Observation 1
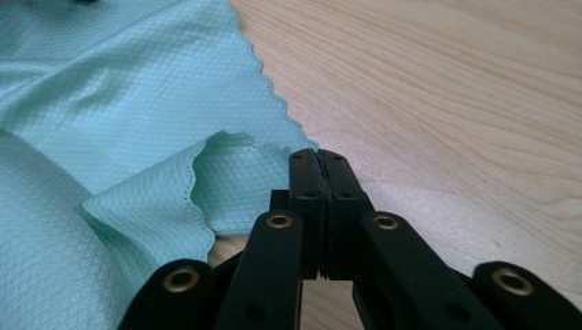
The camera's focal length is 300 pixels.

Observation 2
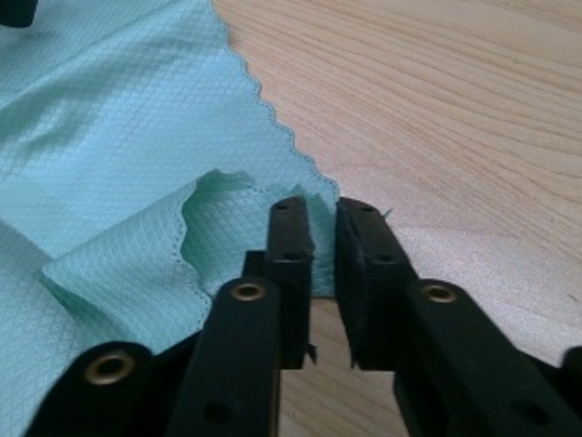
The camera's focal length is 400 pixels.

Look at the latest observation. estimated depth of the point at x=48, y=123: 15.5 cm
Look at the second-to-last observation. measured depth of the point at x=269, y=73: 15.2 cm
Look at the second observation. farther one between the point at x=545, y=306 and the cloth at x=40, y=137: the cloth at x=40, y=137
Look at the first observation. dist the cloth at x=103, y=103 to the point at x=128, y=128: 2.1 cm
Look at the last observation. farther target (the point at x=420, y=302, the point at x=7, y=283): the point at x=7, y=283
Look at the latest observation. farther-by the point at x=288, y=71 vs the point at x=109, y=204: 2.1 cm
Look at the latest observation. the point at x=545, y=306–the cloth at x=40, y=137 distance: 18.9 cm
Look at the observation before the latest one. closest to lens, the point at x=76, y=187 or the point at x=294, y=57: the point at x=76, y=187
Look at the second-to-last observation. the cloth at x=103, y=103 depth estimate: 14.7 cm
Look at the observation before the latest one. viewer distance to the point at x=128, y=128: 14.1 cm
